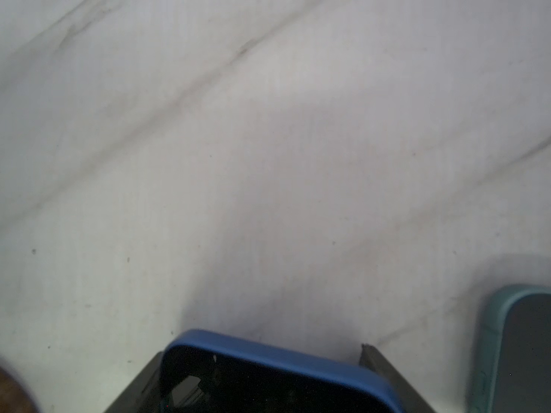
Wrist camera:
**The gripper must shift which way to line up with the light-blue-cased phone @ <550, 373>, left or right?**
Right

